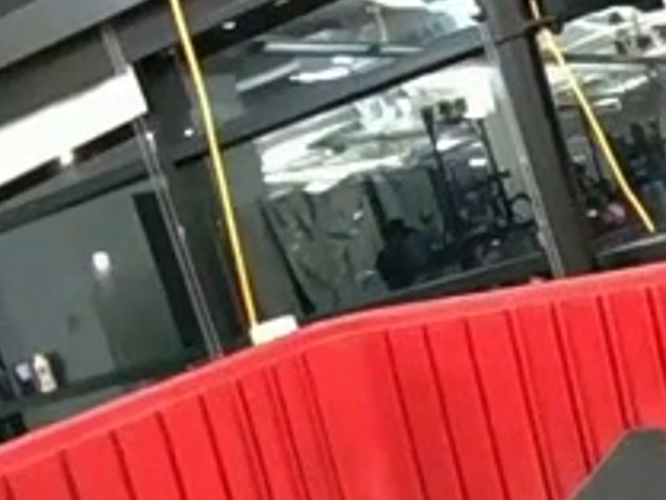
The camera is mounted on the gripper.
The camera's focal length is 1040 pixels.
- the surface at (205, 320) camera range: 175.4 inches
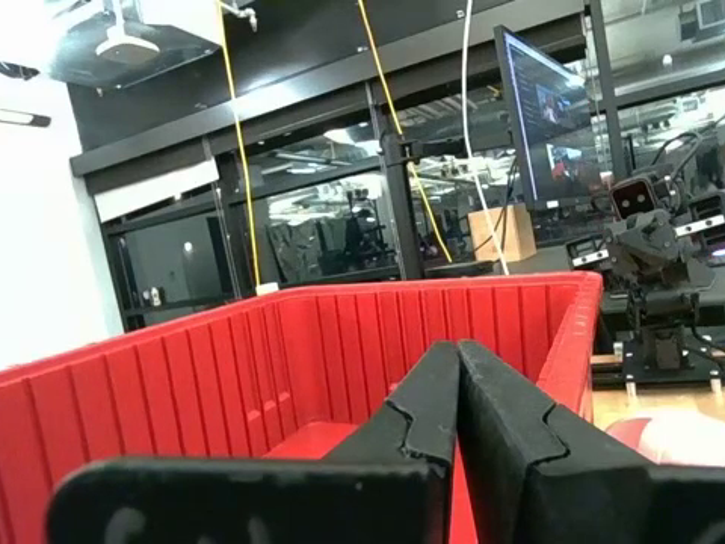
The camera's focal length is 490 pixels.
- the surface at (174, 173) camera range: 168.2 inches
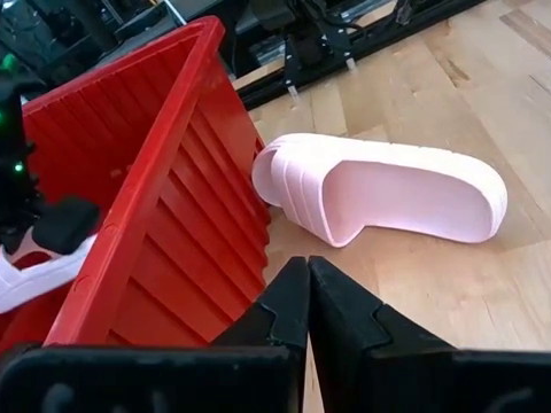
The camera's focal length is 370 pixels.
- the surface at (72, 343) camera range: 5.6 inches
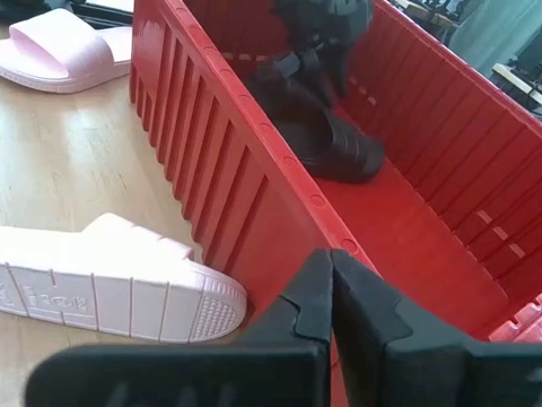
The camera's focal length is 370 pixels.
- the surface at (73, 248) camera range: 10.0 inches
